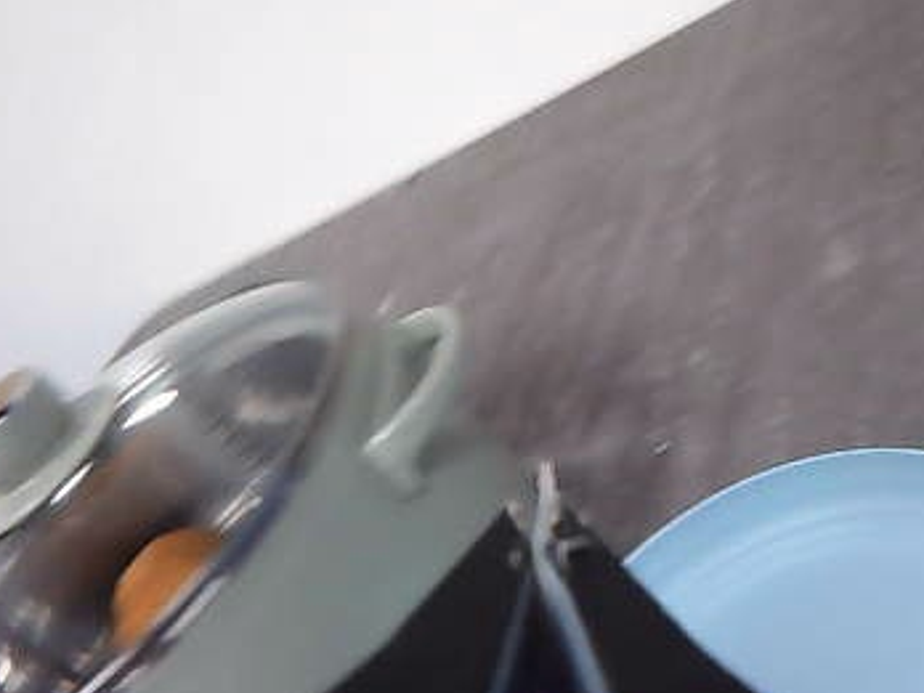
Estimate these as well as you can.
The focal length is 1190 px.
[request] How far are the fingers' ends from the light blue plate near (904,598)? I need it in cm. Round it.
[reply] I'd put it at 26 cm.
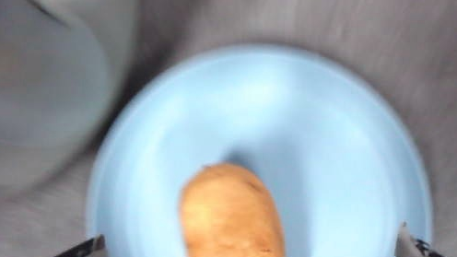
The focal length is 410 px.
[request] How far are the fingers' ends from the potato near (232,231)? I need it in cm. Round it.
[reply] I'd put it at 8 cm.
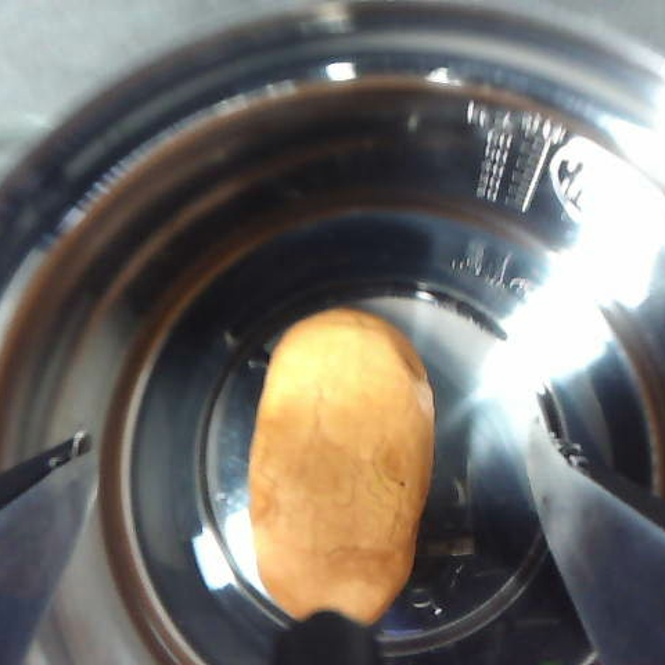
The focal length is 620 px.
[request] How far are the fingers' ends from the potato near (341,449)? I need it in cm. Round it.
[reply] I'd put it at 3 cm.
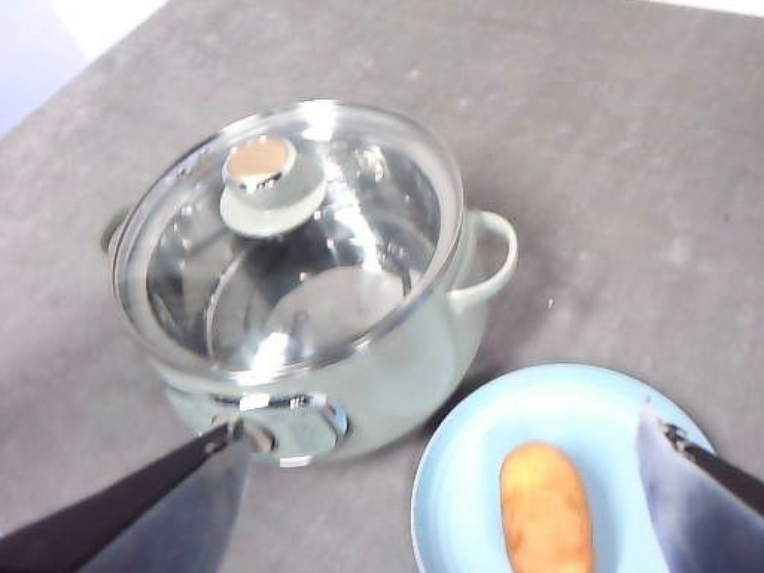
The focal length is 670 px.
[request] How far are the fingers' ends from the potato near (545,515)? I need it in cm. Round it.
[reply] I'd put it at 28 cm.
